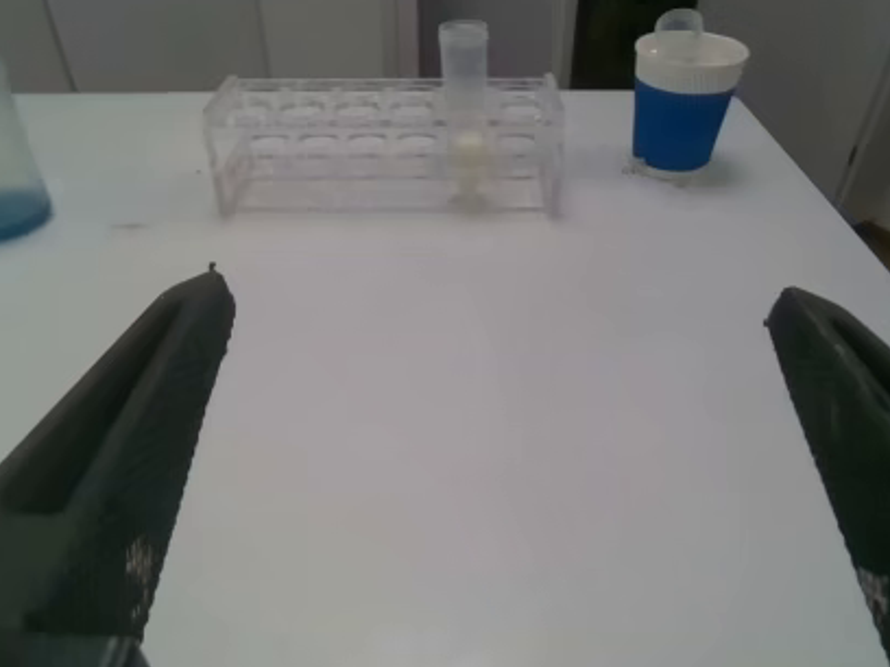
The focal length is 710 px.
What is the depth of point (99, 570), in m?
0.08
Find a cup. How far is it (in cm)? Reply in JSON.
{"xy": [692, 62], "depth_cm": 50.3}
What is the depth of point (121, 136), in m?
0.61
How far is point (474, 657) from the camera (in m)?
0.26
